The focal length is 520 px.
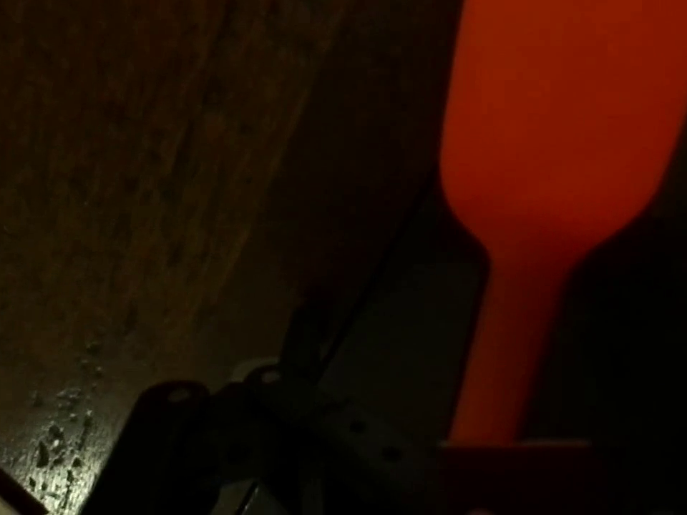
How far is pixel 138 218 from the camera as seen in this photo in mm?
159

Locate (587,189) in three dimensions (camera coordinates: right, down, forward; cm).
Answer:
(6.3, -1.7, 13.3)

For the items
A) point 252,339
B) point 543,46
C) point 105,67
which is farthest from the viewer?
point 252,339

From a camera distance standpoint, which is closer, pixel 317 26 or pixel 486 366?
pixel 317 26

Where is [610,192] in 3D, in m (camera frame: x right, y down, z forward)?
(0.069, -0.017, 0.133)

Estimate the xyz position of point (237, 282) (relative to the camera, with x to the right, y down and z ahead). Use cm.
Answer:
(-3.3, 0.8, 16.5)

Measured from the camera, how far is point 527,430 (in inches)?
6.75

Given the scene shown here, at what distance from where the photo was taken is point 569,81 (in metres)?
0.123

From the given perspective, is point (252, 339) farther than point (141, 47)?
Yes

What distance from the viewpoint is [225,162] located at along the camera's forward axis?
149 millimetres

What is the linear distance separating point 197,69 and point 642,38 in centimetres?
10.8

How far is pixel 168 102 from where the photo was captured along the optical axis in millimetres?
143

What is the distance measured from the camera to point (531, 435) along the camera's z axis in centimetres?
17.2

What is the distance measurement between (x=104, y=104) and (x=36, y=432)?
13.4 centimetres

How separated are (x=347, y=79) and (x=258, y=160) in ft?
0.109

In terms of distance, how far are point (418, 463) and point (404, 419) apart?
0.102 meters

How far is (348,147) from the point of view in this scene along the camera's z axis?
0.143m

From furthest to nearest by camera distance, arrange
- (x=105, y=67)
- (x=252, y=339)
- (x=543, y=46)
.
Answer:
1. (x=252, y=339)
2. (x=105, y=67)
3. (x=543, y=46)

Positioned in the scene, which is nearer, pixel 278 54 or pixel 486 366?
pixel 278 54

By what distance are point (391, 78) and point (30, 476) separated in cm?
20.9

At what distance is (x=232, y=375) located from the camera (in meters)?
0.181

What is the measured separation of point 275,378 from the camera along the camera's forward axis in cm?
11.7
